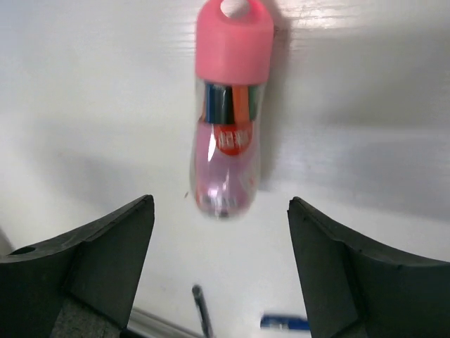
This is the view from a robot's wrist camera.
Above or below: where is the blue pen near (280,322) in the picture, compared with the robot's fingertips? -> below
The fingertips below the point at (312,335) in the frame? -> no
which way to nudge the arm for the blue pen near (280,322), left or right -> right
